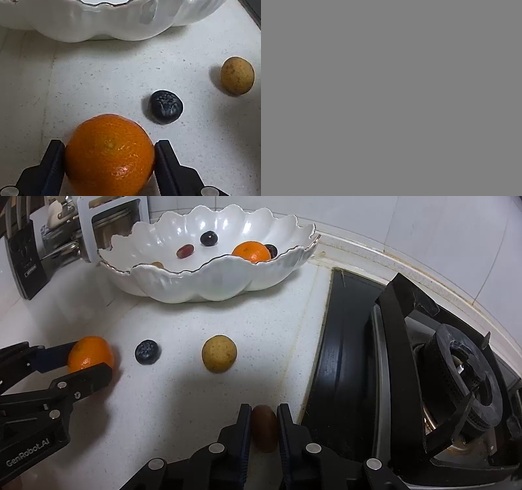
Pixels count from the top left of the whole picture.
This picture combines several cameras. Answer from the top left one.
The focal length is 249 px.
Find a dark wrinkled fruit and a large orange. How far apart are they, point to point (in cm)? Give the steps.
Dark wrinkled fruit: at (165, 106), depth ≈ 14.8 cm
Large orange: at (110, 158), depth ≈ 10.2 cm
Gap across the image ≈ 3.8 cm
Depth gap = 14.8 − 10.2 = 4.6 cm
Total distance = √(gap across the image² + depth gap²) = √(3.8² + 4.6²) = 6.0 cm
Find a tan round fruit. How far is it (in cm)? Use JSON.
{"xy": [237, 76], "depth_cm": 15.8}
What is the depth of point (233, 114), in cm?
15.8
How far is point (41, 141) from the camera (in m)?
0.147
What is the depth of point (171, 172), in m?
0.092
